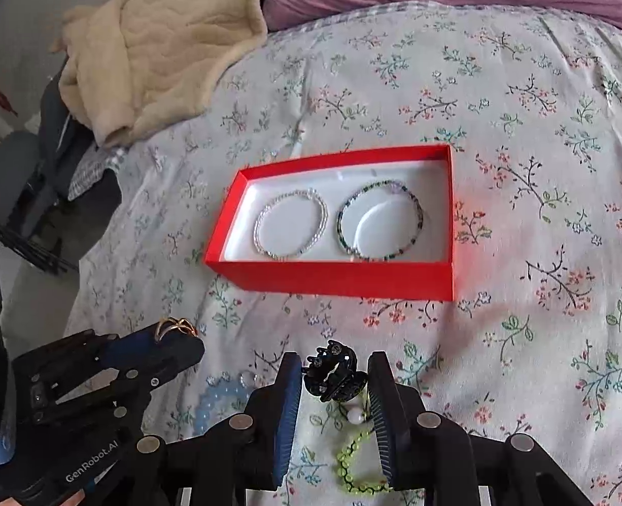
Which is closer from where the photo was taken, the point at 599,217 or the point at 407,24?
the point at 599,217

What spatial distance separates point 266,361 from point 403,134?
0.790 feet

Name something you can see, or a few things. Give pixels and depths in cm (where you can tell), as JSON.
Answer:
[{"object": "floral bedspread", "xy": [574, 193], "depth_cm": 17.9}, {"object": "beige blanket", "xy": [163, 25]}, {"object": "lime bead bracelet", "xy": [354, 468]}]

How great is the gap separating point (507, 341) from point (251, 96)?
1.396ft

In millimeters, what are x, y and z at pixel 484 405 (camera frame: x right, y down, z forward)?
(102, 88, 147)

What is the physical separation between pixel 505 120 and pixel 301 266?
0.23 metres

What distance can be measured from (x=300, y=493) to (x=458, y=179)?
10.64 inches

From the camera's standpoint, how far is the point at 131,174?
641 millimetres

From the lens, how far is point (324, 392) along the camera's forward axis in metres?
0.12

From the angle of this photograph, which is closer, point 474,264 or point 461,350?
point 461,350

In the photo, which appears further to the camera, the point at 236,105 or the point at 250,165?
the point at 236,105

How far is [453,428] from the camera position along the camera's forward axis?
0.07 meters

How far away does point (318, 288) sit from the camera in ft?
0.76

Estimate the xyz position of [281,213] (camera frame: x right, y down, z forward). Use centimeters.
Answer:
(-2.4, -3.2, 25.4)

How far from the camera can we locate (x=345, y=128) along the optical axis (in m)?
0.32

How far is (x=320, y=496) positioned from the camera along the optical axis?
163 millimetres

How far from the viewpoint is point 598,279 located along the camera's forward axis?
0.470 feet

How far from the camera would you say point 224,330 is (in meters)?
0.26
